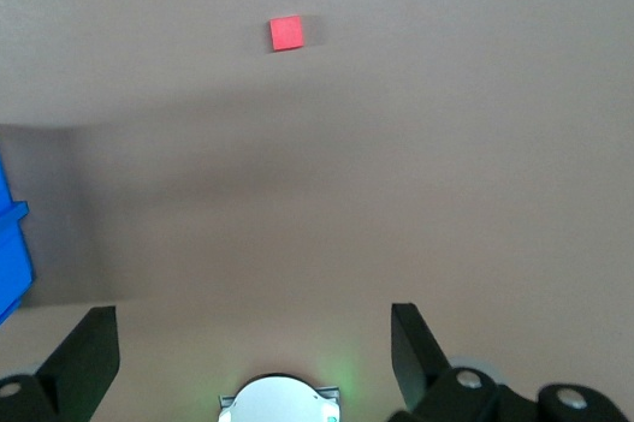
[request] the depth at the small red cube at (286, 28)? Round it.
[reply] 53cm.
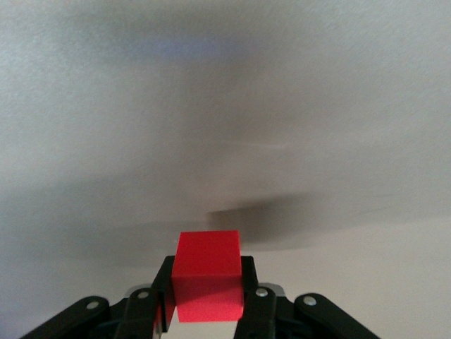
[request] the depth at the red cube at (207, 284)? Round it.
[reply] 13cm.
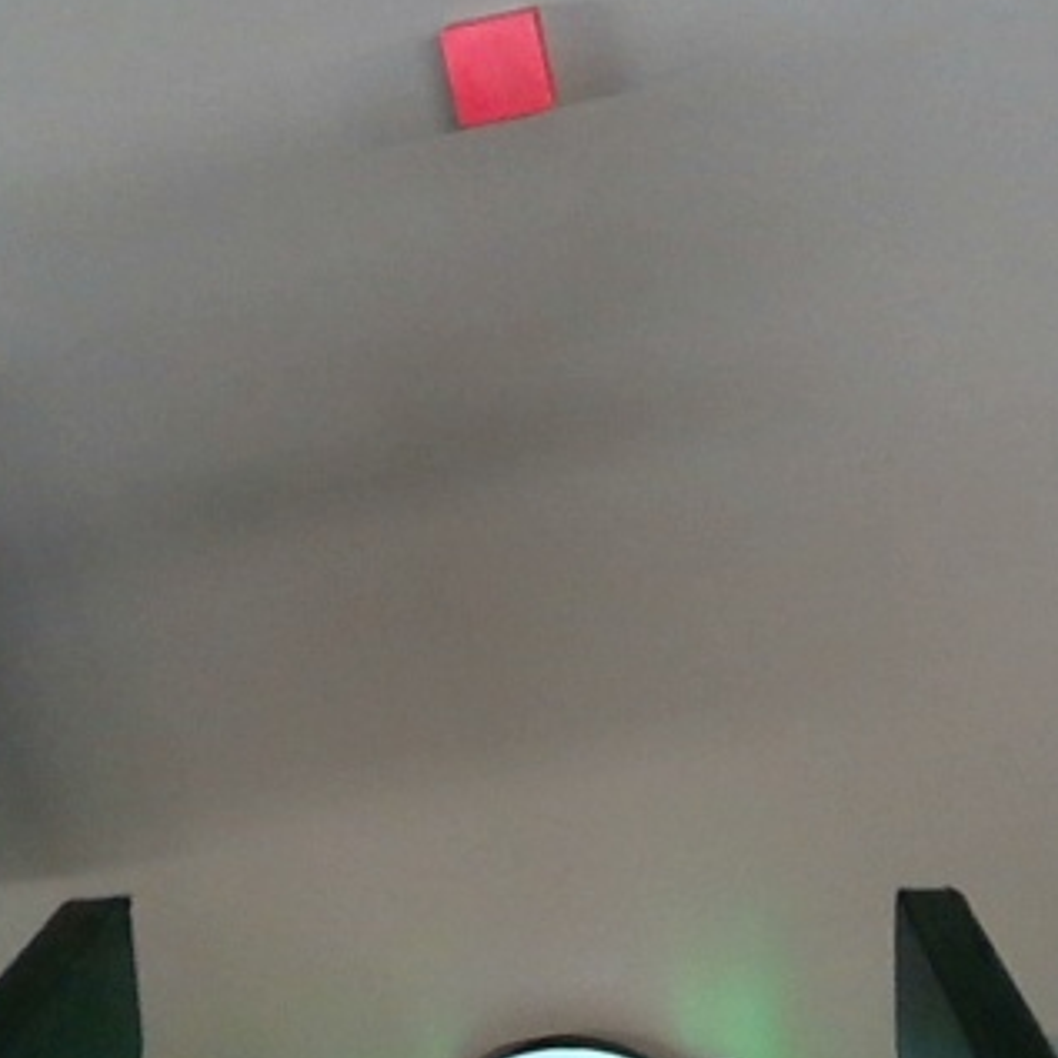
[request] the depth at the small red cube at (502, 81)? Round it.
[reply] 47cm.
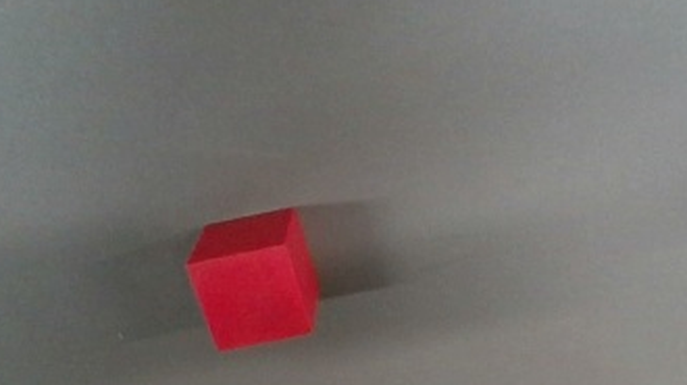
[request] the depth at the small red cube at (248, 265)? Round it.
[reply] 27cm.
